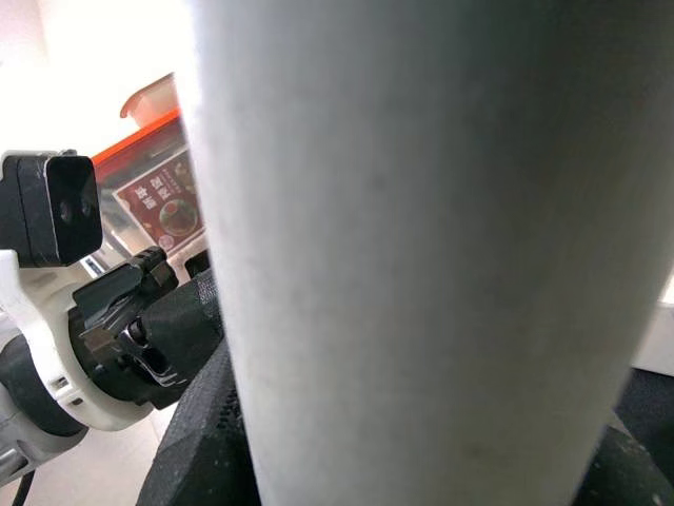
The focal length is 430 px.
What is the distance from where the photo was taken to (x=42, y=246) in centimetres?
14.2

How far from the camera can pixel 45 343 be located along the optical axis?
14.7cm

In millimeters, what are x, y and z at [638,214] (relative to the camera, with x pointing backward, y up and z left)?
(-45, 4, -32)

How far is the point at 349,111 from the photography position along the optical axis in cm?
4.0

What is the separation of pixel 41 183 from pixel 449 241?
0.15 metres

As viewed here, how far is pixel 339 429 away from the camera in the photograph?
0.180 feet

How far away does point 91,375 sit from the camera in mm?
154

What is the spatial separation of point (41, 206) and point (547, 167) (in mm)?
154

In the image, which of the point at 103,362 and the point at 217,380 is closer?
the point at 217,380

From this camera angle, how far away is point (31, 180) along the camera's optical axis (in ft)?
0.45

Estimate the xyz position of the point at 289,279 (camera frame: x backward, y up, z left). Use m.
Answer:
(-0.049, -0.003, 0.005)

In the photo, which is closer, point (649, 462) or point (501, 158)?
point (501, 158)

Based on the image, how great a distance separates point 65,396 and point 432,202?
0.16m

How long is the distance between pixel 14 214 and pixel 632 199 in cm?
16.7

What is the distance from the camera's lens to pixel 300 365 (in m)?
0.05

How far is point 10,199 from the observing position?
5.45 inches

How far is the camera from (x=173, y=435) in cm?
6.3

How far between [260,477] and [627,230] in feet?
0.19

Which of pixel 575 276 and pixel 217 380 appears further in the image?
pixel 217 380

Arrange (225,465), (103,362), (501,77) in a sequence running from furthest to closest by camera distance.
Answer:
(103,362) > (225,465) > (501,77)

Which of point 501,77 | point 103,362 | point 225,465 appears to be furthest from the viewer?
point 103,362

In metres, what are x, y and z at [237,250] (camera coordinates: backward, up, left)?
(-0.052, 0.000, 0.012)

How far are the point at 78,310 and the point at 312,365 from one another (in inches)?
5.39
